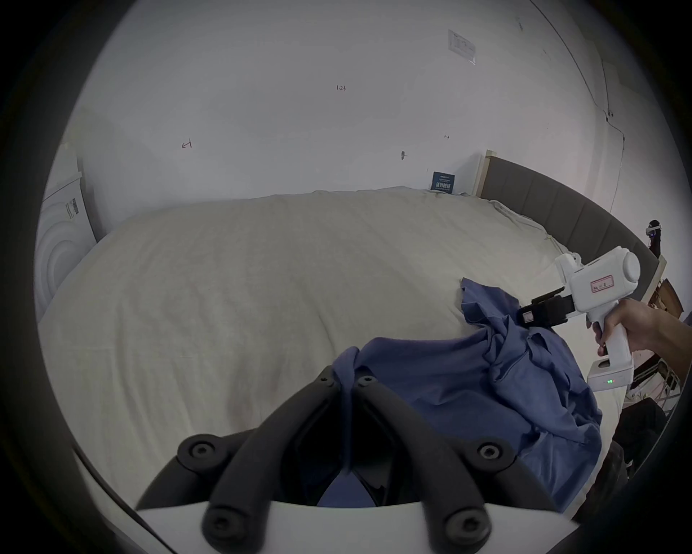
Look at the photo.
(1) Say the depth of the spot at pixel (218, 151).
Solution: 601 millimetres.
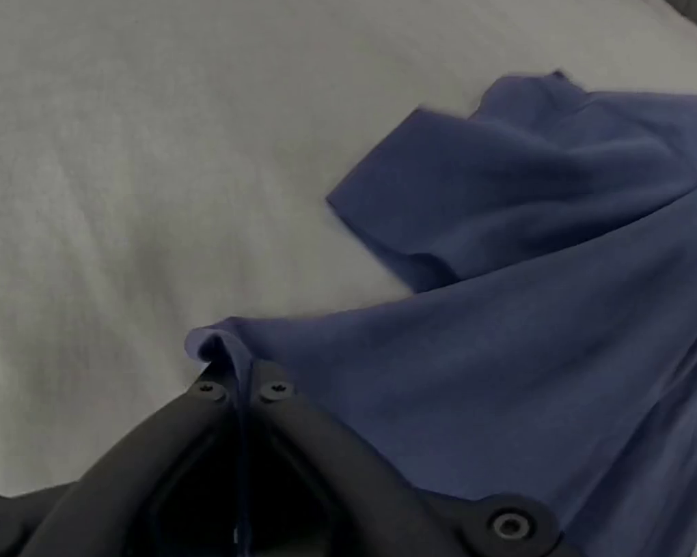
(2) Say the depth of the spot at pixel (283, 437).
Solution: 82 millimetres.
